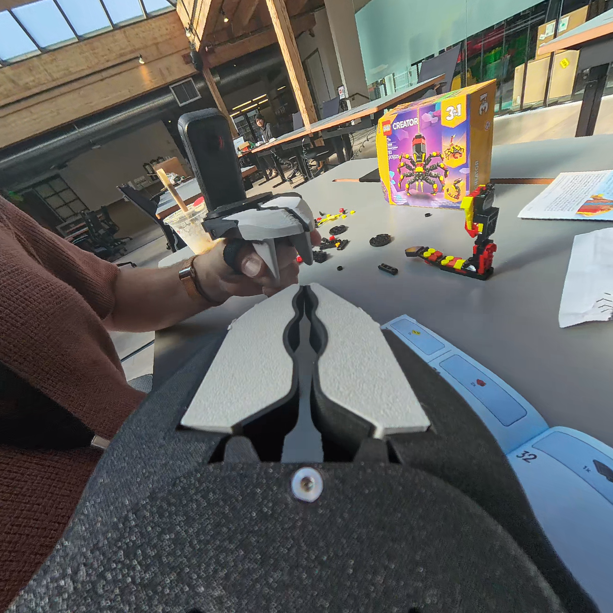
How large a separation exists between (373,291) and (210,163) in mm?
220

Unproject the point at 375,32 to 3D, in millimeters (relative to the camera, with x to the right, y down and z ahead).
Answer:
(1081, -4304, 4039)

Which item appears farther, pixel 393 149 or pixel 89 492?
pixel 393 149

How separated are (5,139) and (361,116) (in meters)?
6.76

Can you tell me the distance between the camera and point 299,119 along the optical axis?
4.61m

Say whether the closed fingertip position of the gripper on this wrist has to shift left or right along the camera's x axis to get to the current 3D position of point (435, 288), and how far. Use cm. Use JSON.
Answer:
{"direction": "right", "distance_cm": 13.8}

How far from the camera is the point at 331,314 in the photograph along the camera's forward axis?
10.3cm

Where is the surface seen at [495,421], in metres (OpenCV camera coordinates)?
(0.114, 0.069, 0.155)

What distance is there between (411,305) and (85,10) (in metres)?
7.82

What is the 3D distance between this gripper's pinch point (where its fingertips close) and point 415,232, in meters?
0.30

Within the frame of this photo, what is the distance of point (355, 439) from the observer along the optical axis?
0.07m

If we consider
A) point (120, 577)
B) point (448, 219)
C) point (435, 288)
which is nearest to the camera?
point (120, 577)

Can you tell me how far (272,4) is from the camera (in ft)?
11.49

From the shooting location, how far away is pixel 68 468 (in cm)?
17.7

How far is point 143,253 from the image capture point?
14.891 feet

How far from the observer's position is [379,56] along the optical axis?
421.4cm

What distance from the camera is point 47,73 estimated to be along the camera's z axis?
15.586ft

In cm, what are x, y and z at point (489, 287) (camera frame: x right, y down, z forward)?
(17.8, -1.8, 24.9)

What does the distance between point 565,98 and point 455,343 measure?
4.66 metres

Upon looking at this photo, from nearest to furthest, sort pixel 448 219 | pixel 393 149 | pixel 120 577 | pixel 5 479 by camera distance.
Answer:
pixel 120 577
pixel 5 479
pixel 448 219
pixel 393 149

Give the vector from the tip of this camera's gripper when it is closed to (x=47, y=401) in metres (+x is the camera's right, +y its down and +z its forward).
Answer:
(-0.183, 0.078, 0.039)

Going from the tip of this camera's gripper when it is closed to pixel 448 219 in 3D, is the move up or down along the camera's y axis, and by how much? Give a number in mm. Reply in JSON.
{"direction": "up", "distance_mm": 116}

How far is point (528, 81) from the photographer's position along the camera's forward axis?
308.2 centimetres

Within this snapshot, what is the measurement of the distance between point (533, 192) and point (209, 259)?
431 mm

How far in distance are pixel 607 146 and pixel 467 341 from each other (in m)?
0.43

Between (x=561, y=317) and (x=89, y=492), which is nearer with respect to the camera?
(x=89, y=492)
